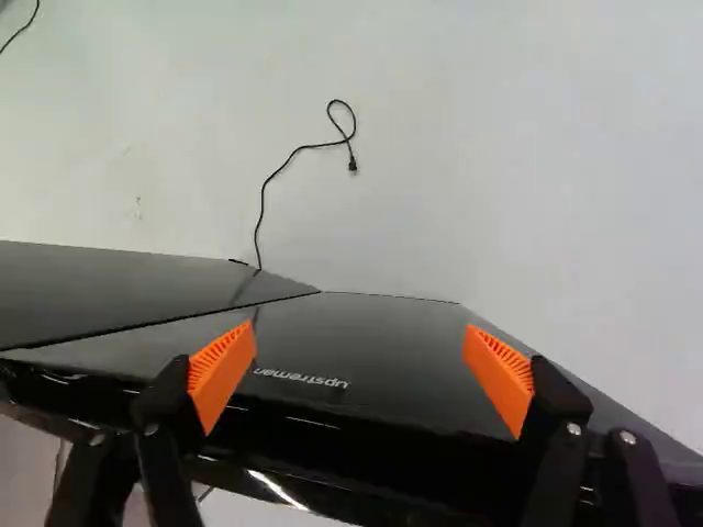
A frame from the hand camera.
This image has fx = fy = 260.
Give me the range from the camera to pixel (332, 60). 0.978 metres or so.
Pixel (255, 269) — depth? It's 0.964 metres away.
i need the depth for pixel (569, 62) It's roughly 0.829 metres from the lens.
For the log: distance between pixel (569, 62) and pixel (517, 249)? They're about 0.637 metres apart.
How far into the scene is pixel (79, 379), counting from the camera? Estimated at 0.193 metres.
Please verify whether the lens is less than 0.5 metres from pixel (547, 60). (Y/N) N
